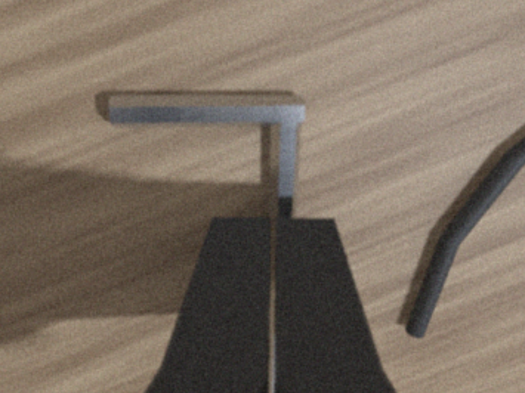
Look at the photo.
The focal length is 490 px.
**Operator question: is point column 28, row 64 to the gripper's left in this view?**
yes

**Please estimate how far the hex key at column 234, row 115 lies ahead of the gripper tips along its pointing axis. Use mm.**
6 millimetres

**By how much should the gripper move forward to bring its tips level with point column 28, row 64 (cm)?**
0.6 centimetres

